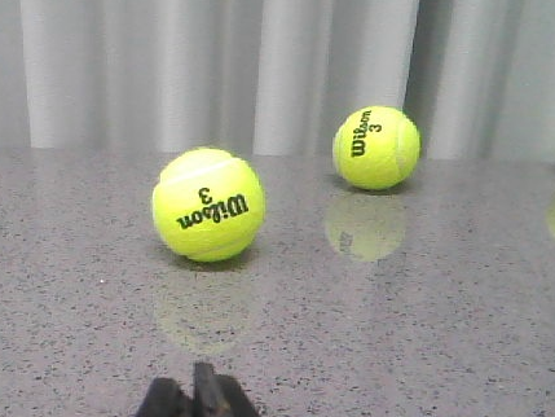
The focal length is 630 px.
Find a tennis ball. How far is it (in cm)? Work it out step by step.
Position in the image: (207, 198)
Edge pixels: (152, 204), (264, 204)
Apparent size = 264 - 152 = 112 px
True size ≈ 6.7 cm
Distance from the camera = focal length × true size / apparent size = 630 × 6.7 / 112 = 37.7 cm
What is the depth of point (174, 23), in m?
0.604
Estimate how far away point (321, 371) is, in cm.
28.4
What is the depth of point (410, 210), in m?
0.492
